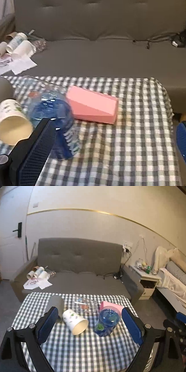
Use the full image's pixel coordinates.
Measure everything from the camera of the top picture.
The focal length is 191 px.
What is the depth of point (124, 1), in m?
1.088
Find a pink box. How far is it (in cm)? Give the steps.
Pixel: (94, 104)
Edge pixels: (87, 120), (95, 91)
Size in pixels = sqrt((95 - 87)^2 + (120 - 91)^2) = 30 px
Physical size: about 5.8 cm
Depth = focal length * physical size / size in pixels = 191 * 5.8 / 30 = 36.9 cm
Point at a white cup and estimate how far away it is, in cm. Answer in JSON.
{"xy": [13, 125], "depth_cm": 31.5}
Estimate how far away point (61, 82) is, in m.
0.487
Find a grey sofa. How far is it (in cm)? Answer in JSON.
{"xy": [110, 36], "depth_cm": 117.2}
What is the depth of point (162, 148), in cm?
31.8
